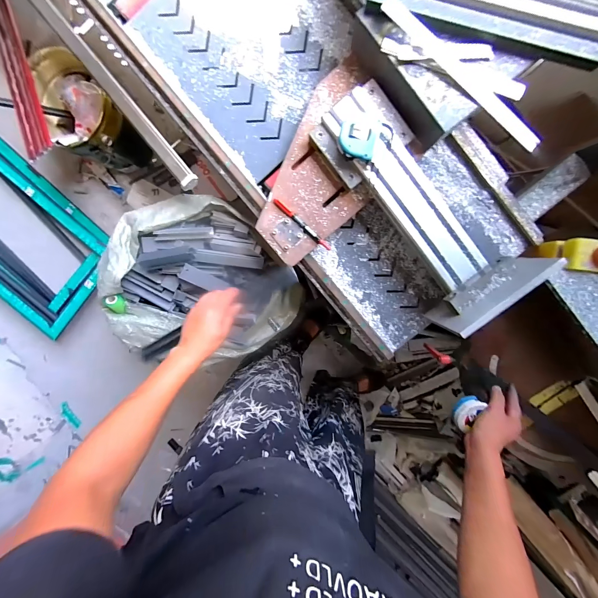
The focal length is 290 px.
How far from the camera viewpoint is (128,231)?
2.236 feet

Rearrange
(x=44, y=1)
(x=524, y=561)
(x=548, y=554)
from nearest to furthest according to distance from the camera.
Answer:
(x=524, y=561), (x=44, y=1), (x=548, y=554)

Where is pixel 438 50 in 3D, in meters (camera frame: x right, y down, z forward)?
(0.208, -0.371, 0.430)

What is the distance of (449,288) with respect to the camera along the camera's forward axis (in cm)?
51.4

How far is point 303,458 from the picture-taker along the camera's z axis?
45.6cm

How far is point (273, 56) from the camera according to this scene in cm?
55.7

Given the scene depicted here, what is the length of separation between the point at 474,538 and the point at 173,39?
0.974 meters

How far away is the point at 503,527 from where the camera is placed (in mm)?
376

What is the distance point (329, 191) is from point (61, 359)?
1617 millimetres

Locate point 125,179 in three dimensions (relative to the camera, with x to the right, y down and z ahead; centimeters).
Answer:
(-76.3, -52.8, 126.5)

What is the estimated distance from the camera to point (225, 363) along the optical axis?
4.570 ft

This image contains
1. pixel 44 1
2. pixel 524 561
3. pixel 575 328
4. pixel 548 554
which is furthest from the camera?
pixel 548 554

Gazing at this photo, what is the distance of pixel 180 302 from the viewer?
27.44 inches

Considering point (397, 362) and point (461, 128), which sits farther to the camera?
point (397, 362)

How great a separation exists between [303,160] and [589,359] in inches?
26.28

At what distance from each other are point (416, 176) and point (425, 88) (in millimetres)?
126

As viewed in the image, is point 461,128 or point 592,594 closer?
point 461,128

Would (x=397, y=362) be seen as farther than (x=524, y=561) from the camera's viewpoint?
Yes

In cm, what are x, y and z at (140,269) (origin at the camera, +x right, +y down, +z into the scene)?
(-37.3, -6.9, 67.7)

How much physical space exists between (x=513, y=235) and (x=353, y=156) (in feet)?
1.213

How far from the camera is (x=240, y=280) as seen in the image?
73.6 cm

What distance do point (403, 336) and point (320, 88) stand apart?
1.656 feet

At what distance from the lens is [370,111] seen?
1.567ft
